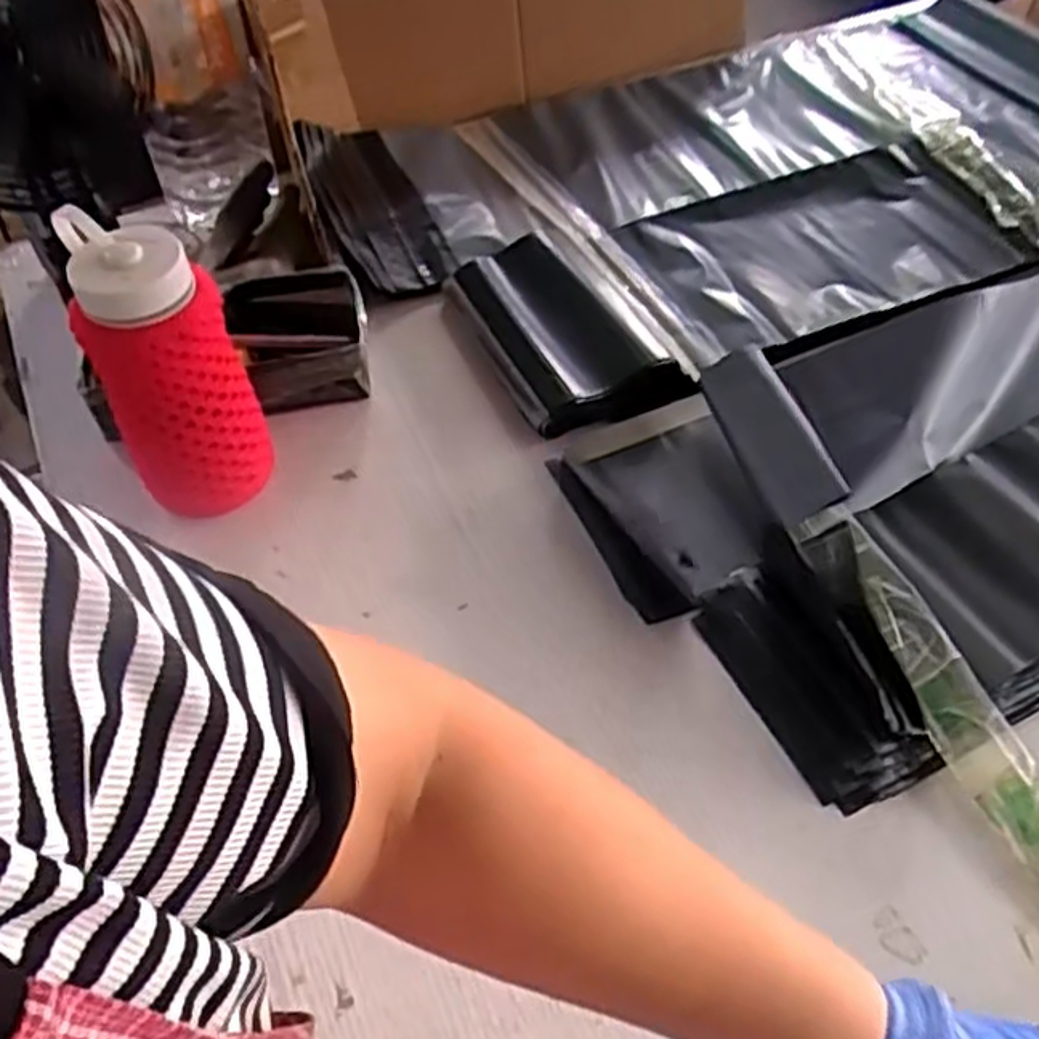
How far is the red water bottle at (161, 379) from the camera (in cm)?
65.5
